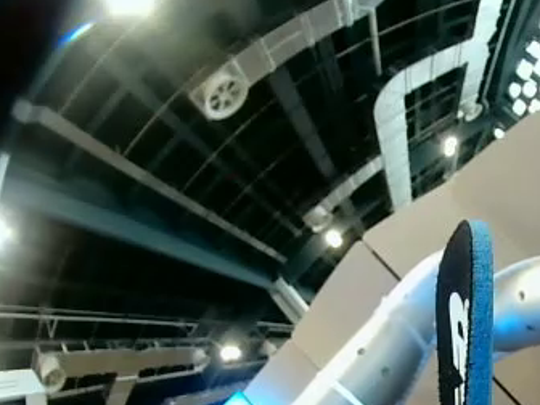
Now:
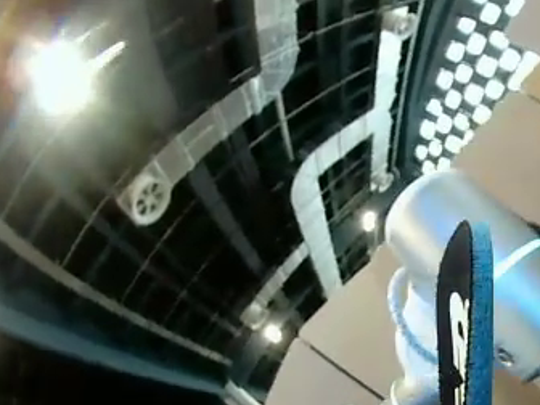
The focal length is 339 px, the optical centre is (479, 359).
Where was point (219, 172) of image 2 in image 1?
[301, 77]
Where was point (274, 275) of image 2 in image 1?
[344, 182]
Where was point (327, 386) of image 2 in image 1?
[380, 294]
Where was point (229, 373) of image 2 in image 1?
[281, 270]
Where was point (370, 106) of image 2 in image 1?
[468, 36]
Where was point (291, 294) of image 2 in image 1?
[359, 204]
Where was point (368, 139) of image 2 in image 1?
[462, 67]
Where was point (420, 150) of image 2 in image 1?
[513, 88]
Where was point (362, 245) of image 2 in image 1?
[439, 168]
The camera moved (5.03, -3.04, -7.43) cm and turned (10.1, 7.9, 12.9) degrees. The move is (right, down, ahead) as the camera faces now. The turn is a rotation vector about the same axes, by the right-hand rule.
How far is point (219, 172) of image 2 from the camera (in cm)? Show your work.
In image 1: (301, 77)
Lens distortion: too large to triangulate
Depth by eye ≈ 297.1 cm
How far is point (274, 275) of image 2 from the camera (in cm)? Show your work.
In image 1: (344, 182)
Lens distortion: too large to triangulate
Depth by eye ≈ 498.9 cm
